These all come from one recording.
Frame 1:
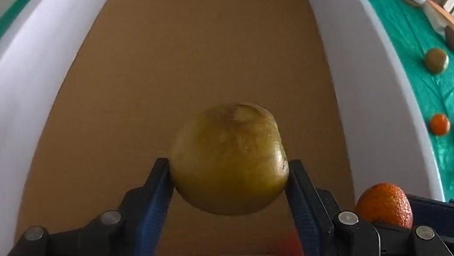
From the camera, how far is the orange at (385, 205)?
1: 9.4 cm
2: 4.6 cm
1
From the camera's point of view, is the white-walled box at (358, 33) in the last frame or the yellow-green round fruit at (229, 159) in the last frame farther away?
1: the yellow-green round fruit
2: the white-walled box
2
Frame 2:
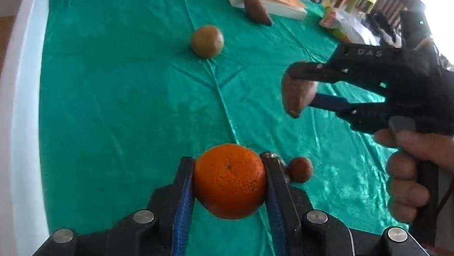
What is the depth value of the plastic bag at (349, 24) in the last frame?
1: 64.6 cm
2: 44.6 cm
1
